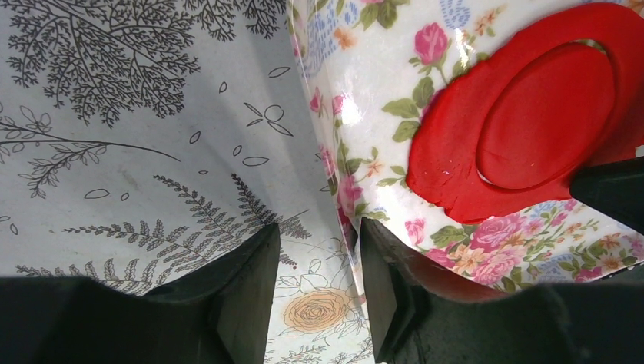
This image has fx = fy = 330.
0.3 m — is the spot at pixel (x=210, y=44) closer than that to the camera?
Yes
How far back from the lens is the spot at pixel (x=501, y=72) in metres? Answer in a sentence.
I'd say 0.123 m.
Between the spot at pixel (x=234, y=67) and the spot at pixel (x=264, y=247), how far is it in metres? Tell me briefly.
Just about 0.059 m.
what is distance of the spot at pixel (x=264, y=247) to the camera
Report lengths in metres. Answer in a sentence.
The depth is 0.106 m.
